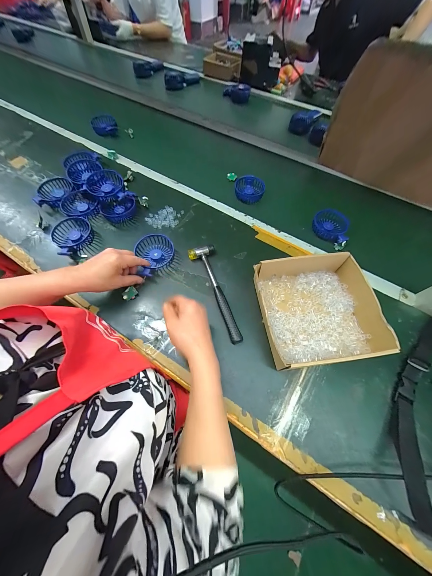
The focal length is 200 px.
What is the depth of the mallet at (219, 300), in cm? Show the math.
Edges: (202, 247), (233, 344)
Actual size ≈ 22.2 cm
Size in pixels = √((233 − 202)² + (344 − 247)²) = 102 px
Distance from the camera = focal length × actual size ÷ size in pixels = 200 × 22.2 ÷ 102 = 43.5 cm
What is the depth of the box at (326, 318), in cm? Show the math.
Edges: (262, 319), (378, 301)
Actual size ≈ 23.6 cm
Size in pixels = √((378 − 262)² + (319 − 301)²) = 117 px
Distance from the camera = focal length × actual size ÷ size in pixels = 200 × 23.6 ÷ 117 = 40.3 cm
